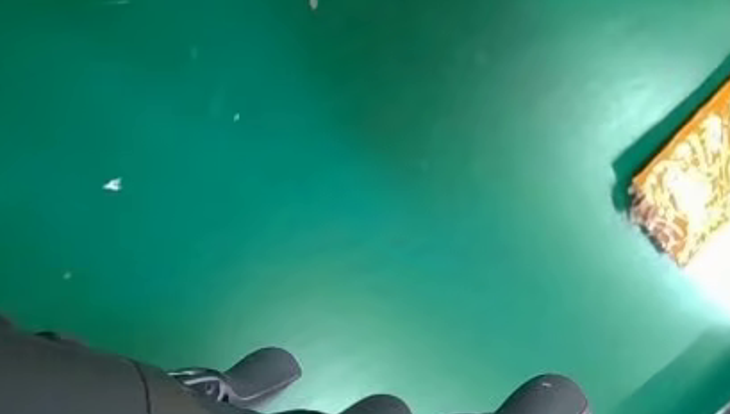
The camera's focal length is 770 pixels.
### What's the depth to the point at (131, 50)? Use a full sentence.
The point at (131, 50) sits 22.7 centimetres from the camera.

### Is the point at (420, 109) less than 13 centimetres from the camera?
No

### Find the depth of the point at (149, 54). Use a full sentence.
The camera sees the point at (149, 54) at a depth of 23.0 centimetres.

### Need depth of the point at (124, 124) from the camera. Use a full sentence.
The point at (124, 124) lies at roughly 23.9 centimetres from the camera.

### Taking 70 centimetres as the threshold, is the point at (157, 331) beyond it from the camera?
No

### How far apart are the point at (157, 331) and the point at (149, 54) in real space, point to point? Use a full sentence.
Measured point to point, the point at (157, 331) and the point at (149, 54) are 11.5 centimetres apart.

